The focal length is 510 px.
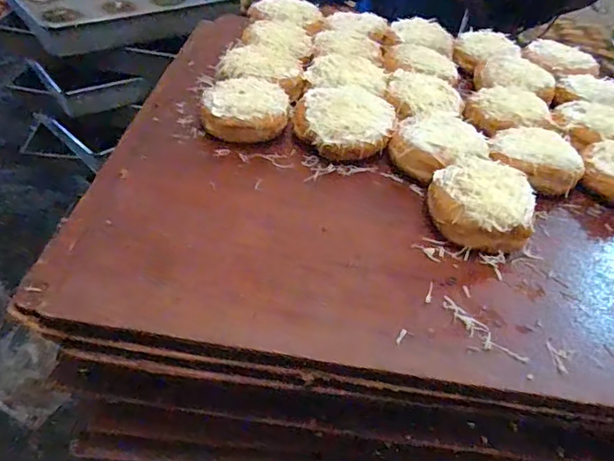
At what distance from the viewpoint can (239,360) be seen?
340 mm

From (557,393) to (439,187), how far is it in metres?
0.18

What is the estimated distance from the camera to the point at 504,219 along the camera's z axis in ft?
1.32

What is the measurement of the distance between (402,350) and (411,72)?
364 millimetres

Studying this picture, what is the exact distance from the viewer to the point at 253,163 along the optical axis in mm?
482

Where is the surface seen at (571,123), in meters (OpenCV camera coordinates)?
(0.292, -0.118, 0.563)

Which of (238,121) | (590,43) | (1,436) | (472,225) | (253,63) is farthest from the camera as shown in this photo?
(590,43)

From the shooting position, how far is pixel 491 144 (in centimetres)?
50.7

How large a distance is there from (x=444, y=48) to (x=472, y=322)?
17.61 inches

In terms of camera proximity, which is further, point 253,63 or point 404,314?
point 253,63

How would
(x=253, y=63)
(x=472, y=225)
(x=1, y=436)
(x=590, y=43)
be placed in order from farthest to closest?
(x=590, y=43) > (x=1, y=436) > (x=253, y=63) > (x=472, y=225)

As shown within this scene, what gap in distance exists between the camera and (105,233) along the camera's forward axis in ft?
1.24

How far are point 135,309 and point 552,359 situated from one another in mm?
288

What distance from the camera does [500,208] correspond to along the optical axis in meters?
0.41

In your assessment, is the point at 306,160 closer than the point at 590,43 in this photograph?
Yes

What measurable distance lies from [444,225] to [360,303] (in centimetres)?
10.8

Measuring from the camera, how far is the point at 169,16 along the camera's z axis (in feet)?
3.32

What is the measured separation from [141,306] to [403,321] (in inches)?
7.13

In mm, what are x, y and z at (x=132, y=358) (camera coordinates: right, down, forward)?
(-116, 85, 337)

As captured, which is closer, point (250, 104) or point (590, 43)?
point (250, 104)

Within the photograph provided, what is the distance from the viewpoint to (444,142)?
1.559 ft

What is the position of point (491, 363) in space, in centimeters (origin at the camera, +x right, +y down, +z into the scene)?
(12.5, 9.0, 34.6)

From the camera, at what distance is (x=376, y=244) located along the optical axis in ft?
1.37
